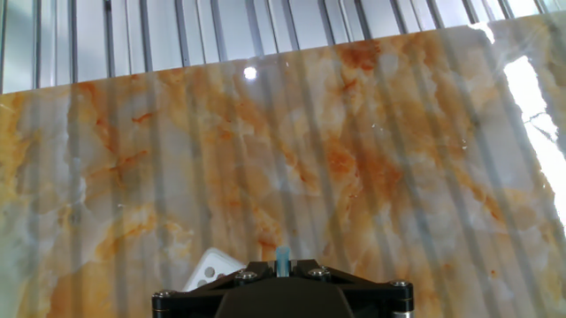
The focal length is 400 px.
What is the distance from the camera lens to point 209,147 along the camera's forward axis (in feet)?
1.303

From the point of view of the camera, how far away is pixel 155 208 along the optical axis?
0.379 m

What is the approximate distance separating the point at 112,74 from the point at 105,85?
0.048 ft

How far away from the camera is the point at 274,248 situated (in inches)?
14.42

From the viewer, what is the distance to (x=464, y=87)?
0.413 m

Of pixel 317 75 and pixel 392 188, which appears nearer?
pixel 392 188

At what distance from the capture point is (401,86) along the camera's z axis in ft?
1.360

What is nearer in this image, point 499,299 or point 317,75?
point 499,299

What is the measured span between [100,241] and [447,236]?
319 mm

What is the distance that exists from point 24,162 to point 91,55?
0.430 feet

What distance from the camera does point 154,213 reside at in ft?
1.239

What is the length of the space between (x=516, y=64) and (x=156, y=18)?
0.391 metres

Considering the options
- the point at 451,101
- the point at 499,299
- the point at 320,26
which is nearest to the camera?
the point at 499,299

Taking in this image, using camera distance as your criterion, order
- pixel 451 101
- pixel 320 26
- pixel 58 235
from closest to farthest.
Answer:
pixel 58 235, pixel 451 101, pixel 320 26

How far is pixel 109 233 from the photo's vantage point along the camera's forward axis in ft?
1.221

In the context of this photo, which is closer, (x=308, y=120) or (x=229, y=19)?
(x=308, y=120)

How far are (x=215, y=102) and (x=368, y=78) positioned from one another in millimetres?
161

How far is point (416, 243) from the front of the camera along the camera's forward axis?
366mm

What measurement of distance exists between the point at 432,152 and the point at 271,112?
0.163 meters

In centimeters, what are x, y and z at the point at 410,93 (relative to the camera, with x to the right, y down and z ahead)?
(12.8, -7.4, 41.2)

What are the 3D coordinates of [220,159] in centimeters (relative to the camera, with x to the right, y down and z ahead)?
(-6.5, -0.5, 39.3)

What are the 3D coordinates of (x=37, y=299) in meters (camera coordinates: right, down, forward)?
(-0.221, 0.119, 0.355)

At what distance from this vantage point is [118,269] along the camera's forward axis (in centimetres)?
36.2
